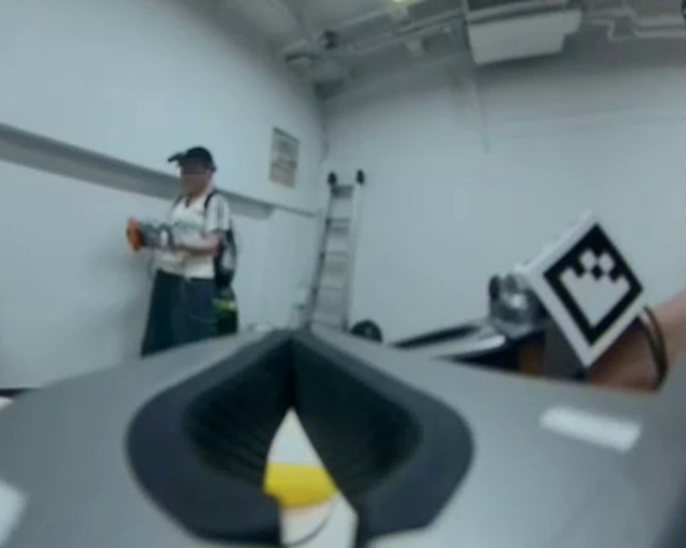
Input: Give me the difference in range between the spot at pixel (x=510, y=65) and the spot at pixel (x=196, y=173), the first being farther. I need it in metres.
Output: 0.88 m
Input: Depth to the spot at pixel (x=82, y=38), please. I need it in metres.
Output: 0.81 m
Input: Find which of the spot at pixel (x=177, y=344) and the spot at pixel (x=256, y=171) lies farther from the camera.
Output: The spot at pixel (x=256, y=171)
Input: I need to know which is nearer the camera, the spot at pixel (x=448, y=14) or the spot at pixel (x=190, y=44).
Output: The spot at pixel (x=190, y=44)
